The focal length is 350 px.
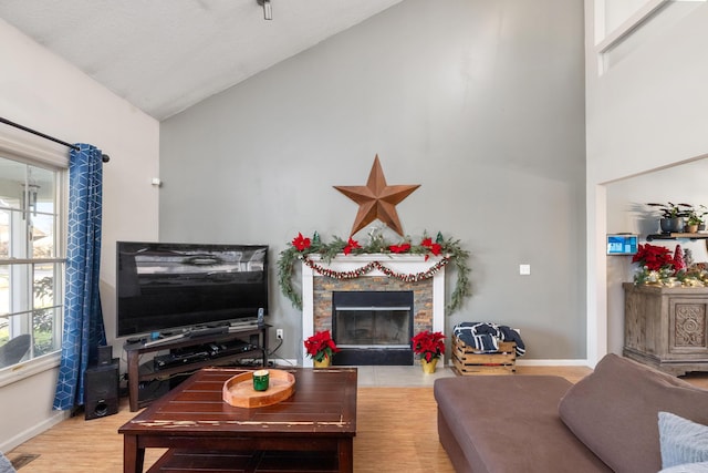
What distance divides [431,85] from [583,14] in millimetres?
1847

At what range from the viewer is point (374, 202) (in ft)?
12.6

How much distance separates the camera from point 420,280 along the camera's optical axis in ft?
12.5

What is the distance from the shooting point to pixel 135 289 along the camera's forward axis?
2.97 metres

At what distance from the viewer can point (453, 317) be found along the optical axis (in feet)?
12.7

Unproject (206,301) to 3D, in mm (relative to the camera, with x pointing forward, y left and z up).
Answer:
(3350, 1421, -628)

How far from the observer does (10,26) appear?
2.30 m

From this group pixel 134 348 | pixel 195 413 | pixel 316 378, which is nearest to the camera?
pixel 195 413

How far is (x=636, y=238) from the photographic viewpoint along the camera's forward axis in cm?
381

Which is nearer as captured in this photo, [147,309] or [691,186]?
[147,309]

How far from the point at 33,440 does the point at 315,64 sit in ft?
13.3

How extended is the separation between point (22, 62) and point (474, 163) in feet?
12.9

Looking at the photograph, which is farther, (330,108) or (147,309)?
(330,108)

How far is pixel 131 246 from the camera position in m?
2.96

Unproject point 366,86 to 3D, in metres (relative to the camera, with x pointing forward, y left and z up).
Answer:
(3.88, -0.14, 1.66)

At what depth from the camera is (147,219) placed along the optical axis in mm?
3695

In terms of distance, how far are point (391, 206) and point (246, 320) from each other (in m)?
1.96

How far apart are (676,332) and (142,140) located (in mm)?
5694

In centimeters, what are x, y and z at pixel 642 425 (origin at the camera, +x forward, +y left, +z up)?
(129, -107, -70)

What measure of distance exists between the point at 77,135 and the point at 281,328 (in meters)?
2.57

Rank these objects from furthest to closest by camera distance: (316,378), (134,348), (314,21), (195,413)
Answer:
1. (314,21)
2. (134,348)
3. (316,378)
4. (195,413)

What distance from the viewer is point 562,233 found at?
3.87m

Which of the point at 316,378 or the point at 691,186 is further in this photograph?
the point at 691,186
